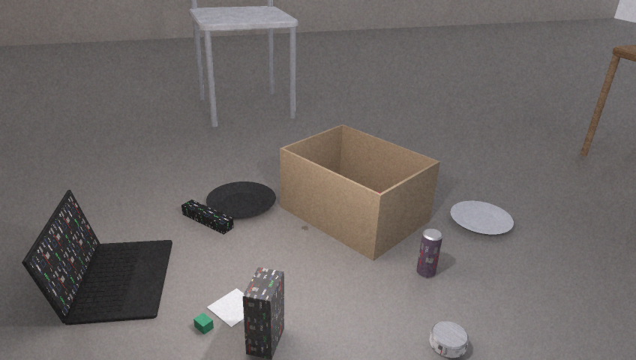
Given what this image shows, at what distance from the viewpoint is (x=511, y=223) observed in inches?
60.37

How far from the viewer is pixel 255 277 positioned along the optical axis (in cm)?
103.1

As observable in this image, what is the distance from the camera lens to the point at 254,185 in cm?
169.4

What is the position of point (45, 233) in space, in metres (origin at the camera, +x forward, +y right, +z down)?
(1.119, -0.644, 0.127)

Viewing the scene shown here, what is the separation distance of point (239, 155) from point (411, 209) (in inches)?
32.05

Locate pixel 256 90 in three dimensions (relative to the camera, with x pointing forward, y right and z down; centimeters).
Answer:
(267.5, -34.5, -50.6)

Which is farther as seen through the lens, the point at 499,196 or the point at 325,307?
the point at 499,196

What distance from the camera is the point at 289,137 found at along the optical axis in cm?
211.5

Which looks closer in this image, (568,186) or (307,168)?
(307,168)

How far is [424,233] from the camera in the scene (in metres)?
1.264

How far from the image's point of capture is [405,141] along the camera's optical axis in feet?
6.953

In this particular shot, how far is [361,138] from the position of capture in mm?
1641

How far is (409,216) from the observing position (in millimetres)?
1433

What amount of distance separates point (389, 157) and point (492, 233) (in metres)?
0.402

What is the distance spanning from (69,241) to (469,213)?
1215 millimetres

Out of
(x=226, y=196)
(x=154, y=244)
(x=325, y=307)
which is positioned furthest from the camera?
(x=226, y=196)

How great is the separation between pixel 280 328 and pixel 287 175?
1.829ft
